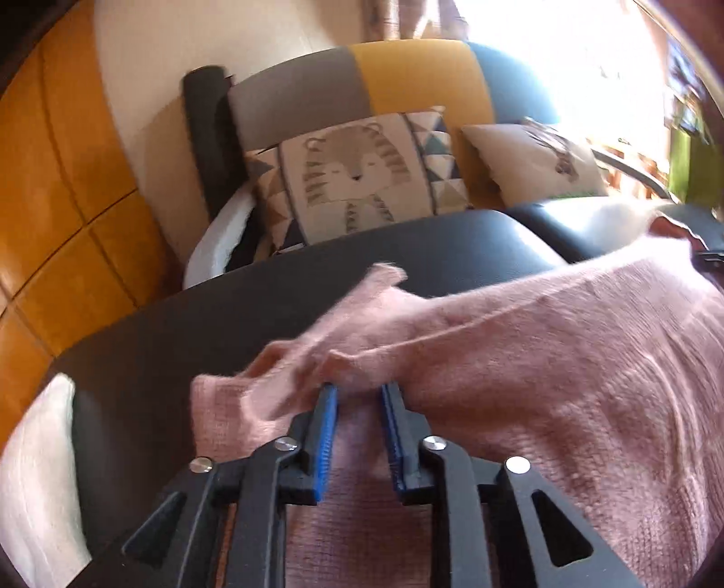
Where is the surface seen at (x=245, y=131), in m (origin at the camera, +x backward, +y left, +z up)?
(-0.610, 0.313, 0.518)

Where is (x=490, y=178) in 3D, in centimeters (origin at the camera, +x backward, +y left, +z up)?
(-66.2, -38.2, 39.4)

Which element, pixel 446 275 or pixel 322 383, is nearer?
pixel 322 383

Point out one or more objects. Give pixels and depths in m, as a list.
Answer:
- tiger-print cushion (358,177): 0.584 m
- pink knit sweater (566,362): 0.093 m

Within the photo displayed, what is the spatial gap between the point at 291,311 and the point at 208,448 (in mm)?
135

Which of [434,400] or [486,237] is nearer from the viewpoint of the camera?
[434,400]

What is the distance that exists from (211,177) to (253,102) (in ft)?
0.878

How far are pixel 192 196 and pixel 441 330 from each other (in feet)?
3.726

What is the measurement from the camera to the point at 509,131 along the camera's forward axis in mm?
558

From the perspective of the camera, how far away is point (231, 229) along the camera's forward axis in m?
0.477

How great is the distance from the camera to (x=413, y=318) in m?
0.135

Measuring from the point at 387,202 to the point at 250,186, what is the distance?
0.386 metres

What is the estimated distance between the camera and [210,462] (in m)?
0.063

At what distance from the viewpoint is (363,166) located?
0.578 metres

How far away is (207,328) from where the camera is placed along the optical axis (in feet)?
0.767

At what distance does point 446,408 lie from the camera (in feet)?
0.335

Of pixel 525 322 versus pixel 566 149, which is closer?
pixel 525 322

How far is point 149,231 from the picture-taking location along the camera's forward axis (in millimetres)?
869
